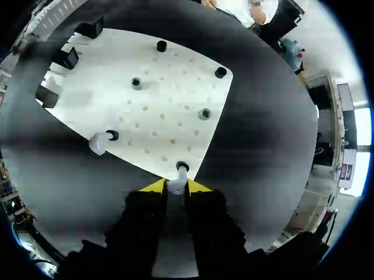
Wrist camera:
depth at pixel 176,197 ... 13.5 cm.
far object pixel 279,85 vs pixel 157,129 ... Pixel 279,85.
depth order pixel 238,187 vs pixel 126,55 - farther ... Pixel 238,187.
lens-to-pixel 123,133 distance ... 12.1 cm.
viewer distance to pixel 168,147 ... 12.9 cm.
